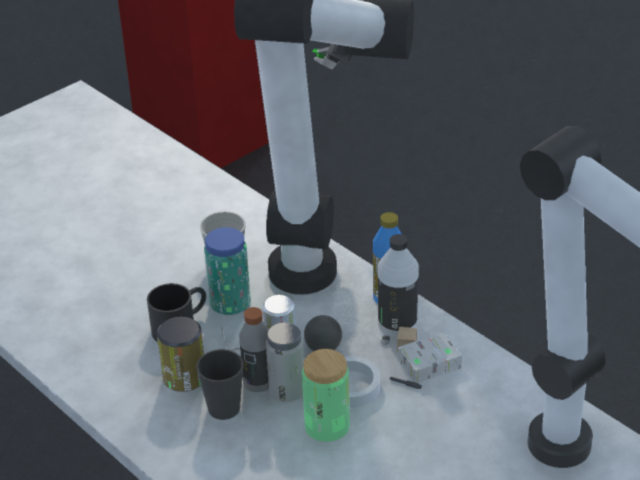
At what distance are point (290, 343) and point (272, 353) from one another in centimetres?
3.7

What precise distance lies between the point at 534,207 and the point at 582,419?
201.8 centimetres

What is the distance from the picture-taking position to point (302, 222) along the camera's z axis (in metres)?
2.403

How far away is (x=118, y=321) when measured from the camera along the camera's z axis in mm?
2440

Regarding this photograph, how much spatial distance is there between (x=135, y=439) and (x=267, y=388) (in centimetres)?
23.8

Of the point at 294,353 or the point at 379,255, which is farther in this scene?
the point at 379,255

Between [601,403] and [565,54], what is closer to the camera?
[601,403]

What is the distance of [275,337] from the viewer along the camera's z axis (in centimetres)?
219.8

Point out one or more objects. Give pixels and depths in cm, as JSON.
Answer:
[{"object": "bottle", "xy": [254, 351], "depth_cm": 223.1}, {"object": "box", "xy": [429, 357], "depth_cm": 230.1}]

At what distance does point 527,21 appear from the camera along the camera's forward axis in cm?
503.7

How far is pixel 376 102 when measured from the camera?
462.7cm

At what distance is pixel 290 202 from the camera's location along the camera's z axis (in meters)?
2.362

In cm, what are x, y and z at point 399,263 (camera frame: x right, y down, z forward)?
(13.4, 4.0, 230.1)

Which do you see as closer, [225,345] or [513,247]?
[225,345]

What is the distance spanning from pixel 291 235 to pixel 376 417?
378 mm

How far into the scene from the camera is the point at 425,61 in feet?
15.849

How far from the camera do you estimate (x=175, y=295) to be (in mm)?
2411

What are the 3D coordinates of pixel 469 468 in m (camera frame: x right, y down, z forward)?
(0.235, 0.359, 2.141)
